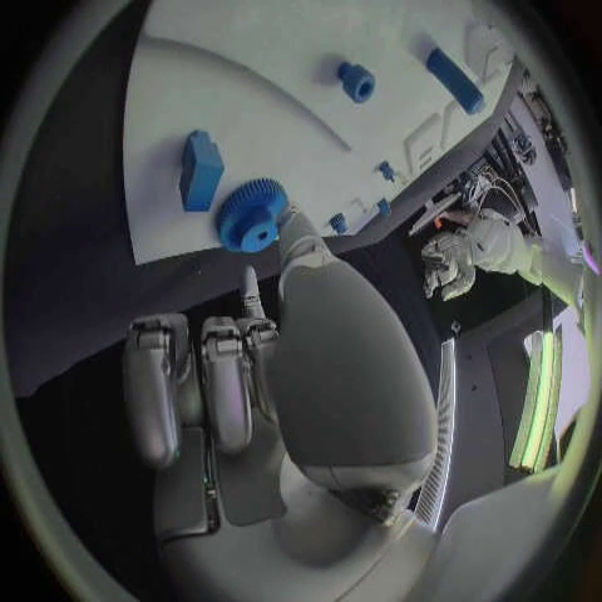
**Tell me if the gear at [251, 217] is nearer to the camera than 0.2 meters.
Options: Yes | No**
Yes

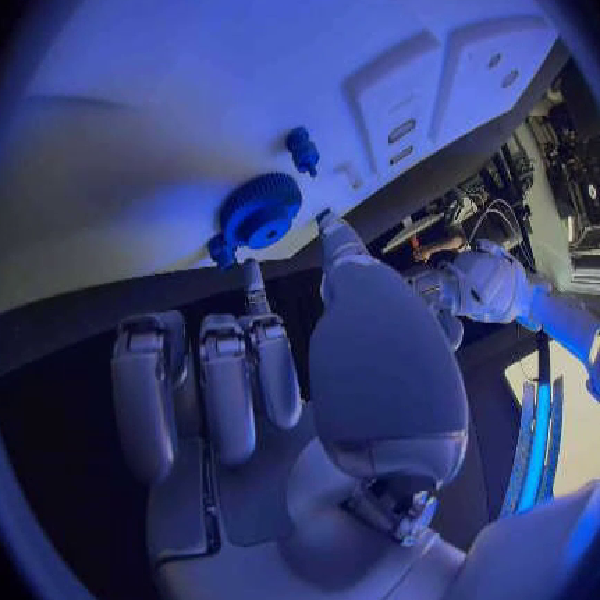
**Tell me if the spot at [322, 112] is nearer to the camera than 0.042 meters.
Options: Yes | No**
No

